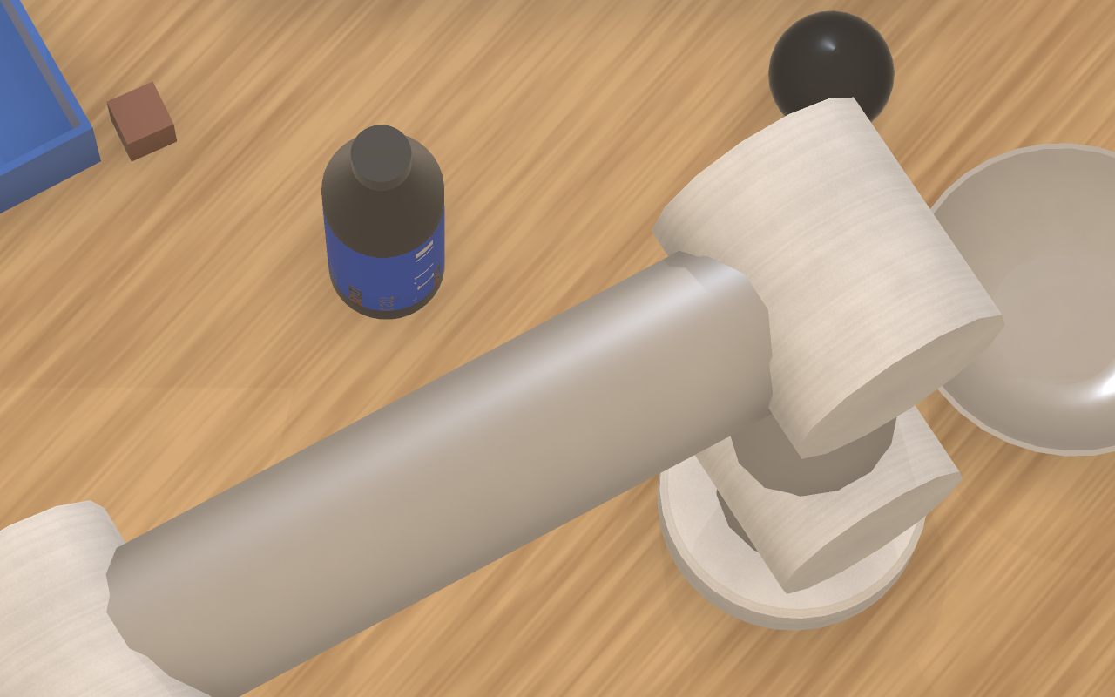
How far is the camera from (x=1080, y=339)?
2166 millimetres

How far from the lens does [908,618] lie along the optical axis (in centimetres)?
212.3

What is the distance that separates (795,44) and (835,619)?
0.999 ft

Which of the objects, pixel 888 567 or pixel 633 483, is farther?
pixel 888 567

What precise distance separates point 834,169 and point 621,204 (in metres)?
0.484

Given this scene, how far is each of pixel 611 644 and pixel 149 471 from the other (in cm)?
25.8

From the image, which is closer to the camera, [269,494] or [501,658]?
[269,494]

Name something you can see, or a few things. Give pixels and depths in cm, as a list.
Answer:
- cube [142, 121]: 216.5 cm

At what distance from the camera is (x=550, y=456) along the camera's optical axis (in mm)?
1704

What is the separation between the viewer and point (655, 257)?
217.8cm

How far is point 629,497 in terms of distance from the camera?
2139 millimetres

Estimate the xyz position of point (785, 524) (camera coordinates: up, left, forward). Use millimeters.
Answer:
(-85, -110, 1974)

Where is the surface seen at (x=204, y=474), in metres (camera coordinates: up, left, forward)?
(-0.066, 0.185, 2.137)

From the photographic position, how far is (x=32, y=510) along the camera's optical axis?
2.129 metres

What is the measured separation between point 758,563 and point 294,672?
0.246 metres

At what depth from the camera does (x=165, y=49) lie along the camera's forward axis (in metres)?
2.207

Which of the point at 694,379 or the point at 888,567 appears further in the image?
the point at 888,567

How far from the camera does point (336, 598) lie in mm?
1704
